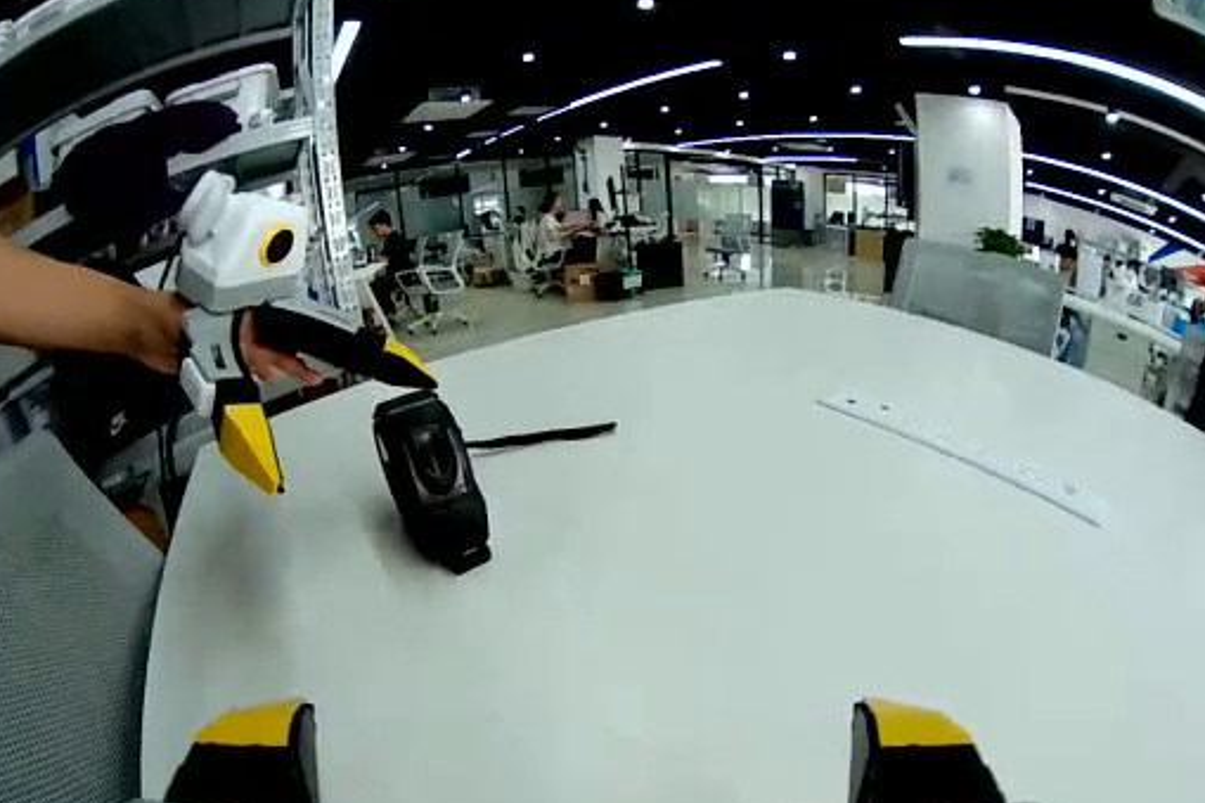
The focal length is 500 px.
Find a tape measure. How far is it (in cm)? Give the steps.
Pixel: (434, 479)
Endpoints: (403, 397), (463, 570)
Span in the image = √((463 - 403)² + (570 - 397)²) = 183 px
True span ≈ 10.4 cm
Depth = focal length · true span / span in the image = 500 · 10.4 / 183 = 28.4 cm
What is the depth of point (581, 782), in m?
0.161
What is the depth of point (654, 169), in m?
5.397
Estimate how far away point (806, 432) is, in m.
0.394
